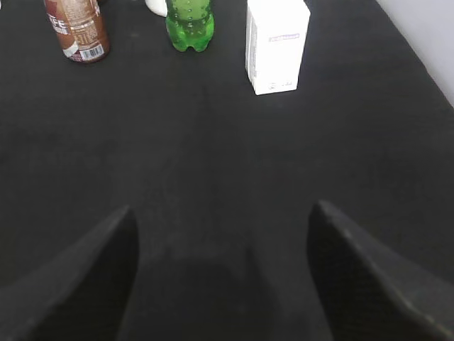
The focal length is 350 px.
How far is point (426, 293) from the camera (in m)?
0.068
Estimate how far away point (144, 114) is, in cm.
37.0
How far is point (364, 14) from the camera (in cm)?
48.1
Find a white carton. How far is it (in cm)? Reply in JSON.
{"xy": [277, 28], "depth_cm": 33.3}
